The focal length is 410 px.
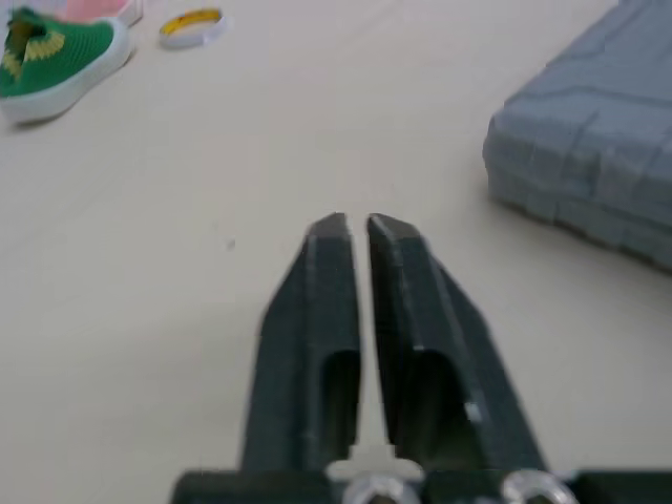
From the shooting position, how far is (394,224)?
0.083 meters

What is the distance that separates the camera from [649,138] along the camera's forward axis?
13.3 centimetres

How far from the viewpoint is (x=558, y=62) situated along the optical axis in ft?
0.604

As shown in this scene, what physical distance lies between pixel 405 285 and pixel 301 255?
0.76 inches

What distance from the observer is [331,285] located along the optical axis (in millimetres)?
66

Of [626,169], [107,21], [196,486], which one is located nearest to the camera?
[196,486]

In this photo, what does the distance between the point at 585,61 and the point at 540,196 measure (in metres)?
0.068

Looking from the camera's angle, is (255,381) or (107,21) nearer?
(255,381)

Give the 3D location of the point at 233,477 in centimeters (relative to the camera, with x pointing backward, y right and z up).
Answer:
(-5.5, -1.4, -3.0)

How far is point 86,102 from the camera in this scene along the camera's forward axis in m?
0.347

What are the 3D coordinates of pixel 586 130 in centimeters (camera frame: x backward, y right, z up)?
(-14.4, 8.9, 4.3)

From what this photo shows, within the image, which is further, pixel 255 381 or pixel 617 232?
pixel 617 232

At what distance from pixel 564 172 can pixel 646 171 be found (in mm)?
26

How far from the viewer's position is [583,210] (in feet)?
0.513

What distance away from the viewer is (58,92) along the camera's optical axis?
320 mm

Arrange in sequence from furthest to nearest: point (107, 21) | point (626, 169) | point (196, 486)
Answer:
point (107, 21) → point (626, 169) → point (196, 486)

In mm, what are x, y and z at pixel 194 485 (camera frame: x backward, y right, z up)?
(-53, -18, -30)

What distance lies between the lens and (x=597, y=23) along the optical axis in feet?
0.674

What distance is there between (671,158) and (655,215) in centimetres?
2.0

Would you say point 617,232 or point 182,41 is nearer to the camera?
point 617,232

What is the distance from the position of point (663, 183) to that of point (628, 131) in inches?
0.84

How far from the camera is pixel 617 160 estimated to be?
0.449 ft

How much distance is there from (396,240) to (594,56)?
6.69 inches
